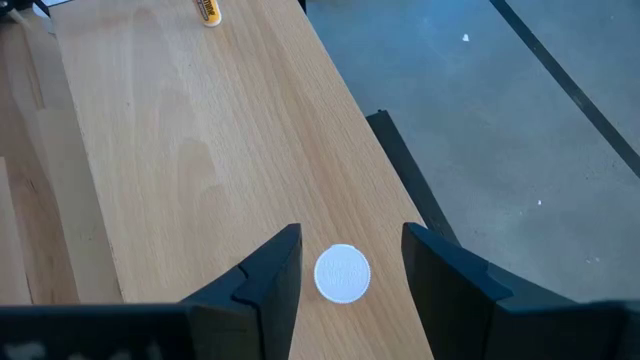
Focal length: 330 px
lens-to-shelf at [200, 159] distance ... 23.0 cm
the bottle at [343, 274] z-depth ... 14.8 cm
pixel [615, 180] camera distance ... 132.3 cm
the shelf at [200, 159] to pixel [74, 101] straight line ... 11.1 cm
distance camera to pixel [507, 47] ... 151.3 cm
